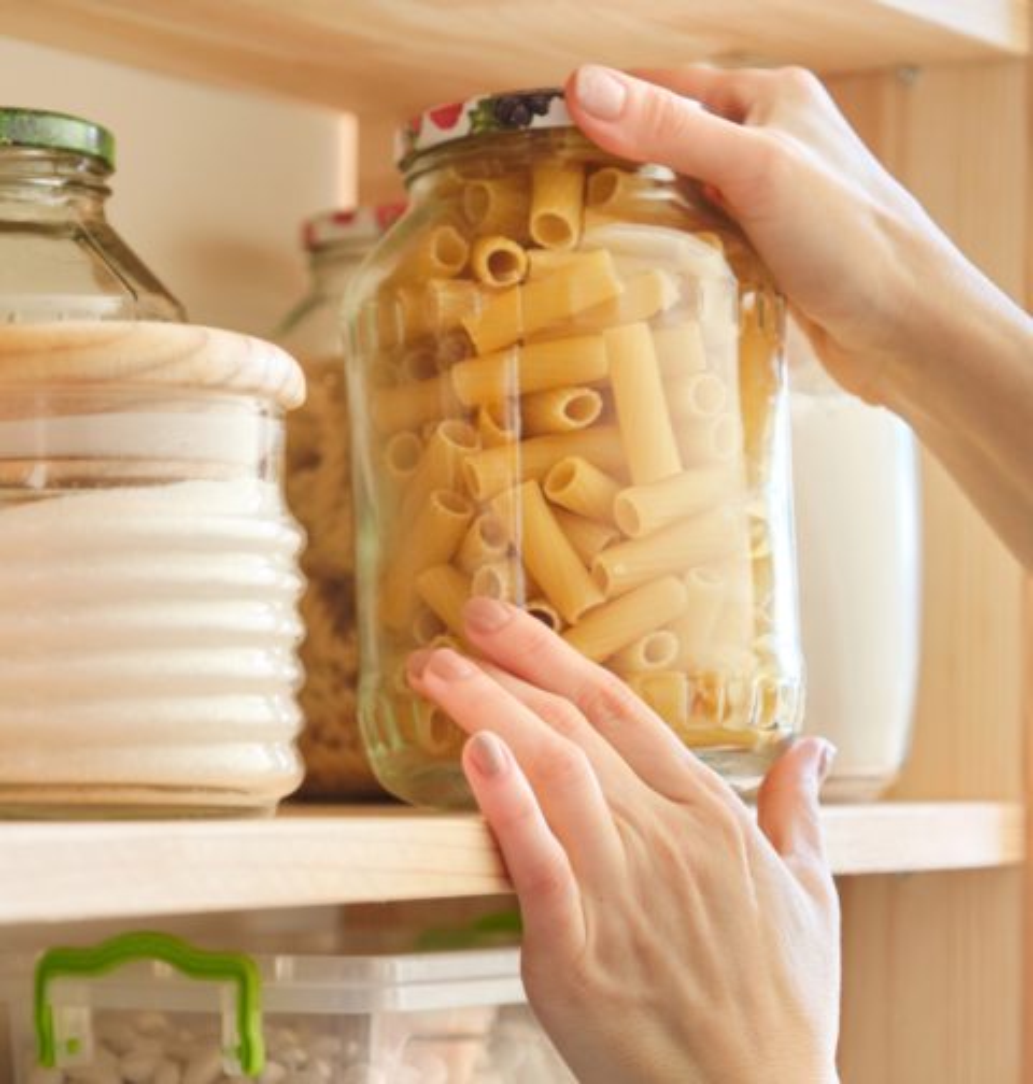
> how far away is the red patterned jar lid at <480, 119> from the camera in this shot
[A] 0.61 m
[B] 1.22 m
[A] 0.61 m
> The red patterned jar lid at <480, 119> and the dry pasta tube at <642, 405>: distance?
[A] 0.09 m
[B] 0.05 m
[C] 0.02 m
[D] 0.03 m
[A] 0.09 m
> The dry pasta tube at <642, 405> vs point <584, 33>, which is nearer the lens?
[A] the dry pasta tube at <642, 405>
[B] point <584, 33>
[A] the dry pasta tube at <642, 405>
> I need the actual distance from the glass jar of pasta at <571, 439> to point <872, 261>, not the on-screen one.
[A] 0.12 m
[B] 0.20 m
[A] 0.12 m
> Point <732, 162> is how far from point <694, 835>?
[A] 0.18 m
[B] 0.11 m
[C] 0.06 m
[A] 0.18 m
